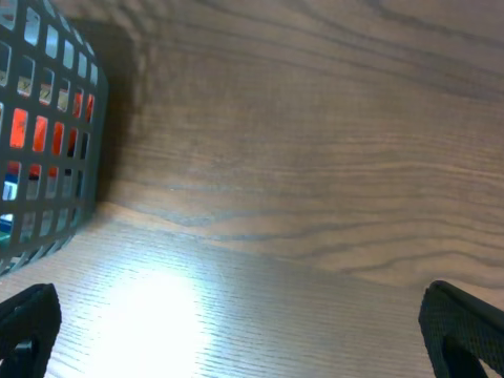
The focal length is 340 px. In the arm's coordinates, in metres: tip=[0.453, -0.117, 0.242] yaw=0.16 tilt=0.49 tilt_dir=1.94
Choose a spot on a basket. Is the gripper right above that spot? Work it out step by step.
Basket: pixel (7, 82)
Where the gripper would land: (269, 234)
Gap right in the image ≈ -0.159 m
Gap up in the image ≈ 0.105 m
Image right, in the arm's axes = (cos(yaw), sin(yaw)) = (cos(0.16), sin(0.16)) = (0.987, 0.159)
Image up, in the arm's axes = (-sin(yaw), cos(yaw)) = (-0.159, 0.987)
Move = gap right * image right + gap up * image up = -0.159 * (0.987, 0.159) + 0.105 * (-0.159, 0.987) = (-0.174, 0.078) m
Goal = tip + move = (0.453, -0.117) + (-0.174, 0.078) = (0.279, -0.039) m
Distance to move = sqrt((-0.174)^2 + 0.078^2) = 0.191 m
Lined up (within 0.02 m)? 0.191 >= 0.02, so no
